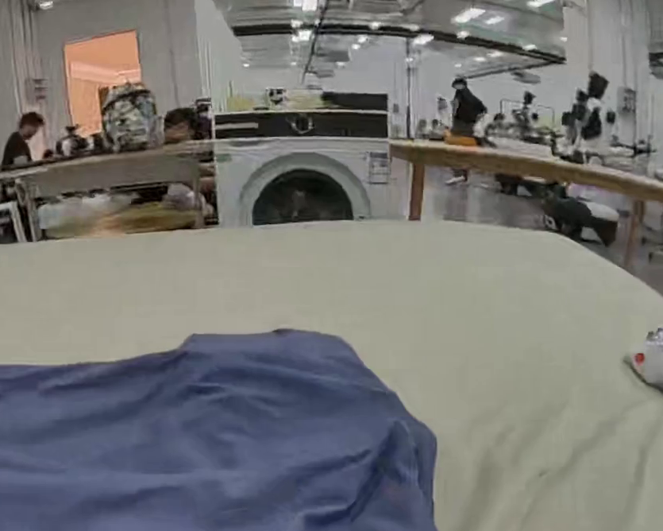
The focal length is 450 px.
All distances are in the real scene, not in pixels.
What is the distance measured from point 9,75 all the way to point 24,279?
604.7 cm

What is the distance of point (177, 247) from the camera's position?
864 mm

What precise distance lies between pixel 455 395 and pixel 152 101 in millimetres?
1668

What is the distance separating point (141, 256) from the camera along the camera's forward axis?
2.672ft

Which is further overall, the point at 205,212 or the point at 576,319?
the point at 205,212

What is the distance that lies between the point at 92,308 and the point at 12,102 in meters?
6.19

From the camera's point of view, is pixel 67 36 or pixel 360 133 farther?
pixel 67 36

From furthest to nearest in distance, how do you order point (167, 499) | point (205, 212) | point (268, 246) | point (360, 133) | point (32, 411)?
point (205, 212), point (360, 133), point (268, 246), point (32, 411), point (167, 499)

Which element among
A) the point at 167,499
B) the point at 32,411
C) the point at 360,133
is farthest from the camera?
the point at 360,133

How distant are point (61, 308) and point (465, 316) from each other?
0.56 metres

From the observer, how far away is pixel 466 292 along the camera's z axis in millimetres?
672

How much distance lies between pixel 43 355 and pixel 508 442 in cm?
48.6

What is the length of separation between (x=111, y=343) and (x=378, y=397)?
0.31m

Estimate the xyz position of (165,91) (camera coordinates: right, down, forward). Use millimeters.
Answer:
(-2142, -2532, 5822)

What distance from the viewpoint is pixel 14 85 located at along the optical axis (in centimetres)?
480.5

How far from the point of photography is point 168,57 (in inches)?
224.85

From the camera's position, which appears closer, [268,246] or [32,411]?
[32,411]

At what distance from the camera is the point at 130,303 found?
58.0 cm

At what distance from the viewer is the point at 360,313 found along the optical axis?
1.895ft

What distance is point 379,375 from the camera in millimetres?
434

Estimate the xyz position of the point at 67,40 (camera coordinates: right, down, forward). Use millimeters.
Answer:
(-3489, -3514, 5400)

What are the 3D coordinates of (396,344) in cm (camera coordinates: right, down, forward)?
(7.4, 8.5, 49.9)

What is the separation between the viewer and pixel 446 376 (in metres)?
0.44
